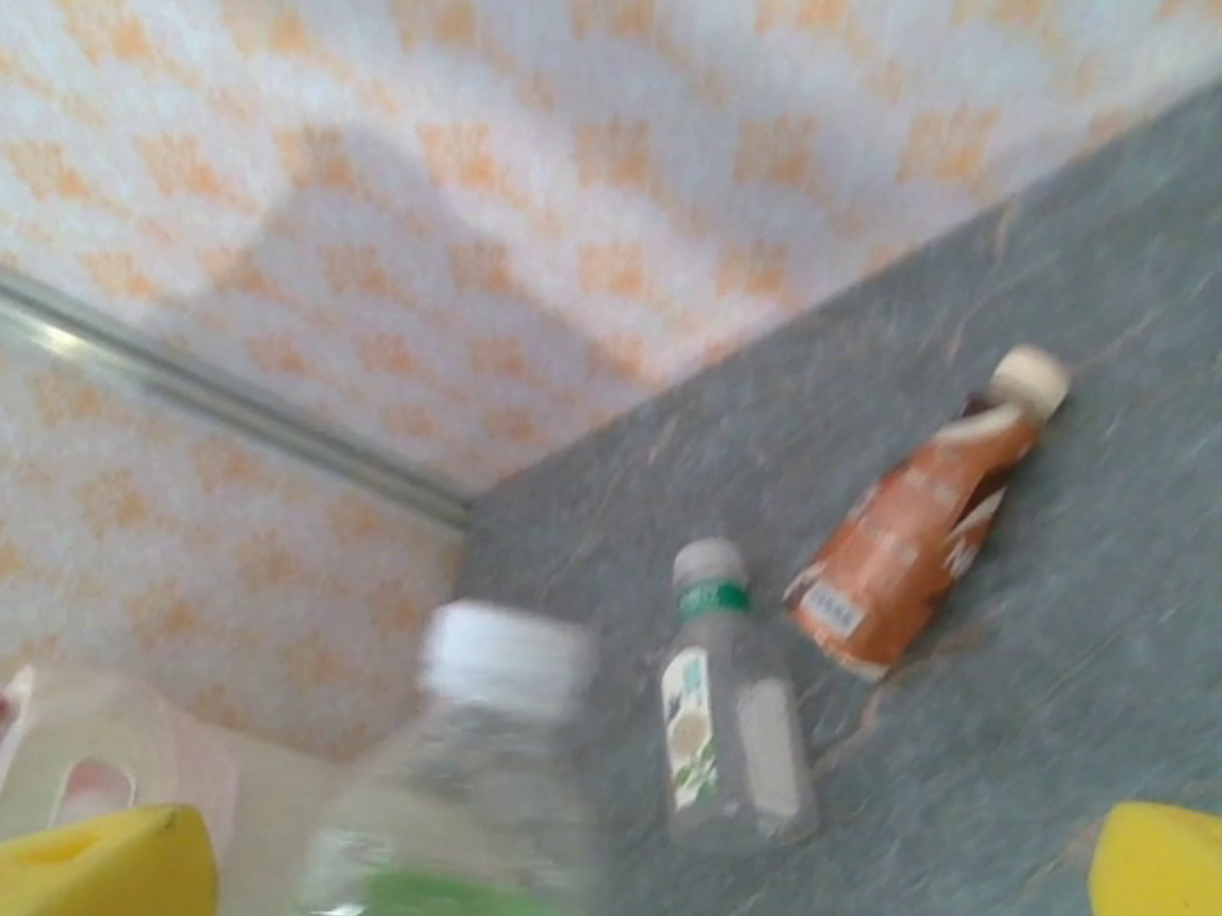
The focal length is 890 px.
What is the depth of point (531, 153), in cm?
52.4
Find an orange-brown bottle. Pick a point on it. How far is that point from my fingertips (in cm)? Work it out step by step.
Where the fingertips would meet: at (652, 845), depth ~ 9.3 cm
Orange-brown bottle: at (907, 540), depth ~ 38.5 cm
Ahead = object depth - fingertip depth = 38.5 - 9.3 = 29.2 cm
Right of the fingertips ~ 11.2 cm
Down from the fingertips ~ -2.3 cm
Straight-line distance = sqrt(ahead**2 + right**2 + down**2) = sqrt(29.2**2 + 11.2**2 + (-2.3)**2) = 31.4 cm
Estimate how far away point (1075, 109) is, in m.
0.459
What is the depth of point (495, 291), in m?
0.632
